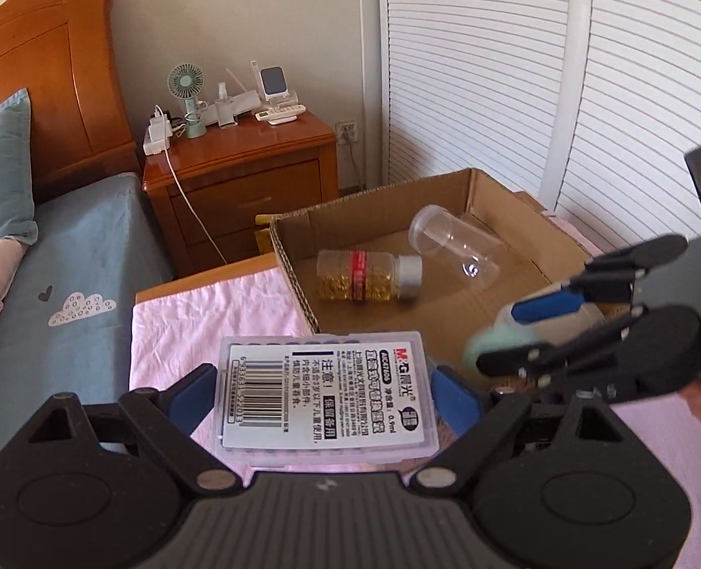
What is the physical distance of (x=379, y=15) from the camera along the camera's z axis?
1000 millimetres

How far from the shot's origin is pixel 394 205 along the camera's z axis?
0.397m

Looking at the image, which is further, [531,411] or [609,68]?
[609,68]

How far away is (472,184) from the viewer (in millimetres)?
417

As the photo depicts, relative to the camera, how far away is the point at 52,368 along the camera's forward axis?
388 mm

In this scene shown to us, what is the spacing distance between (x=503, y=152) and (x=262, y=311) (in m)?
0.712

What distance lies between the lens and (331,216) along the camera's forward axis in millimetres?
370

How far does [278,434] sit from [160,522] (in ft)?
0.244

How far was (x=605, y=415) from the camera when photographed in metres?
0.072

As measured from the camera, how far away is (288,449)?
4.54 inches

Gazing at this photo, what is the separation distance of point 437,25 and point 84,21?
92.2 cm

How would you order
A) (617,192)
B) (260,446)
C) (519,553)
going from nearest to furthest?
1. (519,553)
2. (260,446)
3. (617,192)

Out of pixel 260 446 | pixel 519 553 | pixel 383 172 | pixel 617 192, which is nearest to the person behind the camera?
pixel 519 553

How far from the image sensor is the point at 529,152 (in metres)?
0.716

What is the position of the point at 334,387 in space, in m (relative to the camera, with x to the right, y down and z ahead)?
(-0.005, 0.036, 0.128)

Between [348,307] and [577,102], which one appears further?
[577,102]

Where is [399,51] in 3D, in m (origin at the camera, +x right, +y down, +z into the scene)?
(0.166, -0.732, 1.010)

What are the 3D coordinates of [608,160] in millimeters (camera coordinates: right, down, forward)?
(447, -209, 503)

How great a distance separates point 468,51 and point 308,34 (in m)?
0.536

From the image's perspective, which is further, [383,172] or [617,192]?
[383,172]

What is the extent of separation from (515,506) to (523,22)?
82.3 centimetres

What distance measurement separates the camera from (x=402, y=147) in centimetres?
122.1
